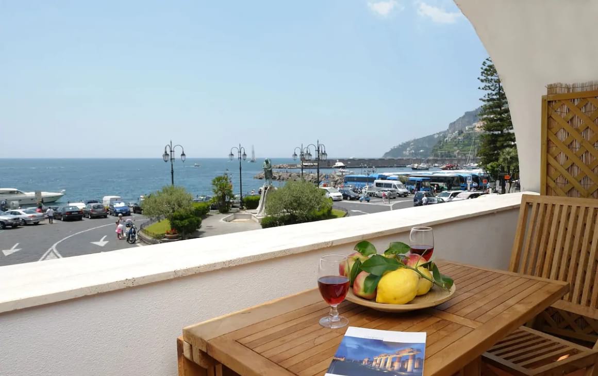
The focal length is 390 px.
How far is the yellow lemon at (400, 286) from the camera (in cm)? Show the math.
Endpoints: (377, 286), (418, 286)
Real span ~ 8.5 cm
Apparent span = 418 - 377 = 41 px
Depth = focal length * real span / apparent span = 390 * 8.5 / 41 = 80.9 cm
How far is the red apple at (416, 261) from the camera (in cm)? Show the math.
Endpoints: (404, 260), (427, 260)
Real span ~ 5.2 cm
Apparent span = 427 - 404 = 23 px
Depth = focal length * real span / apparent span = 390 * 5.2 / 23 = 88.2 cm
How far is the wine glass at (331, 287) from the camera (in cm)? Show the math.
Endpoints: (333, 254), (333, 328)
Real span ~ 14.7 cm
Apparent span = 328 - 254 = 74 px
Depth = focal length * real span / apparent span = 390 * 14.7 / 74 = 77.5 cm
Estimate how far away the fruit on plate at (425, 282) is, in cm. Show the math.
Endpoints: (421, 266), (420, 295)
Real span ~ 6.5 cm
Apparent span = sqrt((421 - 420)**2 + (295 - 266)**2) = 29 px
Depth = focal length * real span / apparent span = 390 * 6.5 / 29 = 87.4 cm
